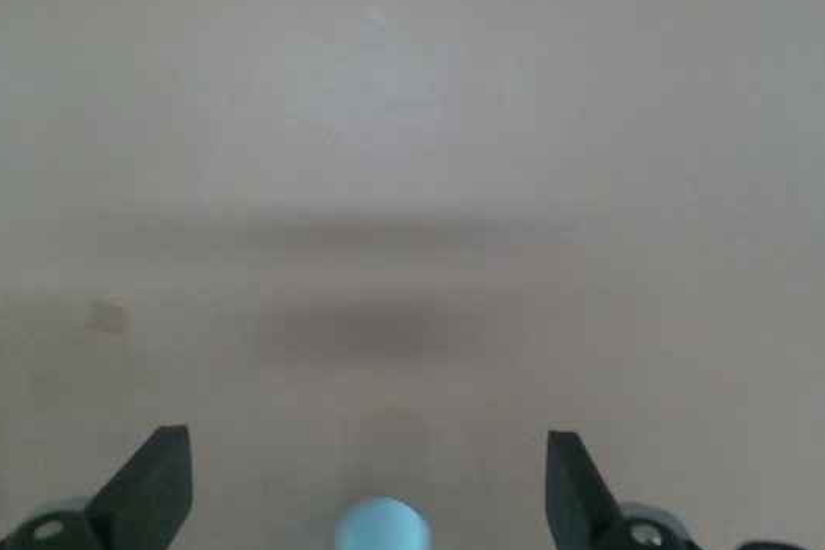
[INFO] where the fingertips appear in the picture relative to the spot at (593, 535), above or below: Above.
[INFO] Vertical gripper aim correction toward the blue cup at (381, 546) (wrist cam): Down.
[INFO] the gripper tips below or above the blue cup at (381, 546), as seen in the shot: Above.
